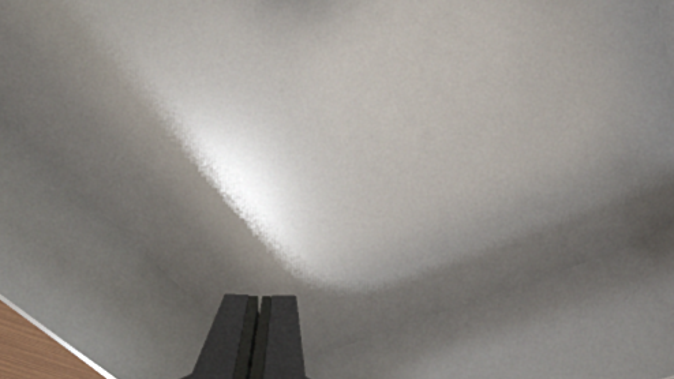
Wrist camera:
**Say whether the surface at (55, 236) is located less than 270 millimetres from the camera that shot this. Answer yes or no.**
Yes

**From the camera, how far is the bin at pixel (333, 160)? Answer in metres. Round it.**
0.21 metres

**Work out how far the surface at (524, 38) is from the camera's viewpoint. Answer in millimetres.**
180 millimetres

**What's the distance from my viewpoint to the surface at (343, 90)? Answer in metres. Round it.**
0.19 metres

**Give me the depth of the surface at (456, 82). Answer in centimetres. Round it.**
19 centimetres

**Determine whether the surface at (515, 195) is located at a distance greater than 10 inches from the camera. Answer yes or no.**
No

